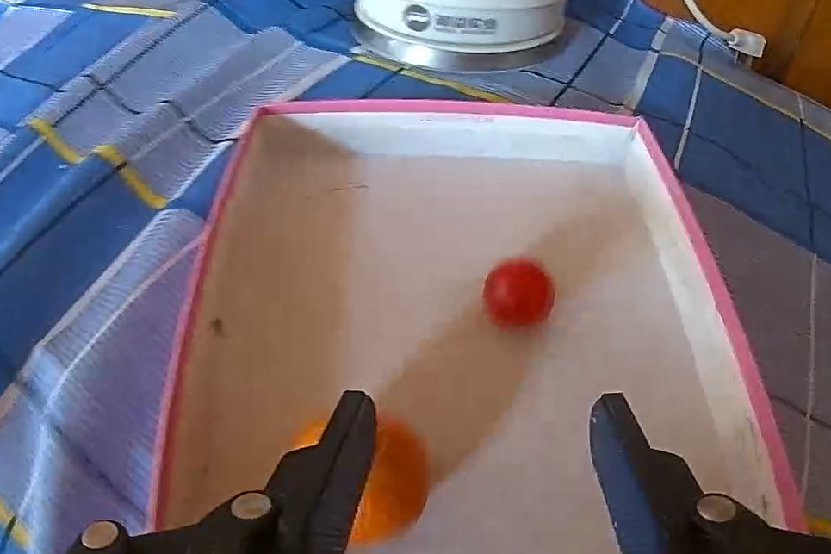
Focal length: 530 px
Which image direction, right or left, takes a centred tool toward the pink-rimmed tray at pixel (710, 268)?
right
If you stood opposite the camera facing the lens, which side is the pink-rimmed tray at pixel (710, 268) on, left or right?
left
